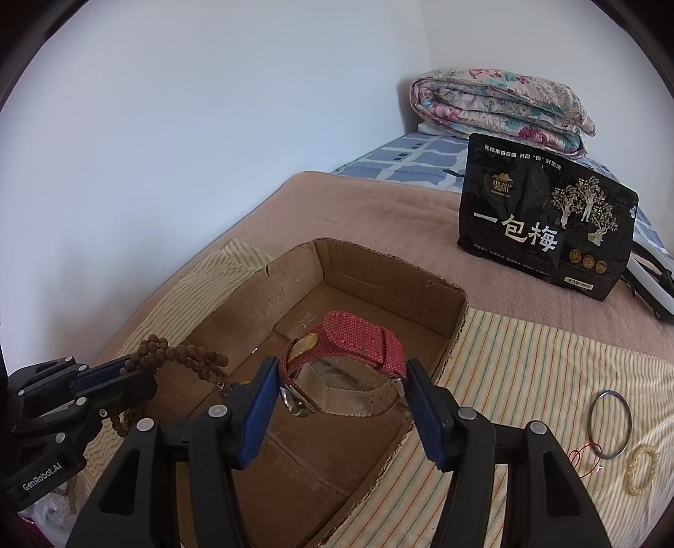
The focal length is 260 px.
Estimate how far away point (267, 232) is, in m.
0.41
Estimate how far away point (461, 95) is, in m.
0.66
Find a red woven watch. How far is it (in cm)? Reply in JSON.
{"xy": [347, 335], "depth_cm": 9.7}
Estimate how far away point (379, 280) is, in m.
0.24
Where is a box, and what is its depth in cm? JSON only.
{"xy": [316, 463], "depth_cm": 16.2}
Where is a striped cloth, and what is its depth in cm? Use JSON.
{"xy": [518, 372], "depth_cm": 18.2}
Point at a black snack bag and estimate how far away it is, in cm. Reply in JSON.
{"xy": [537, 212], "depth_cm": 22.1}
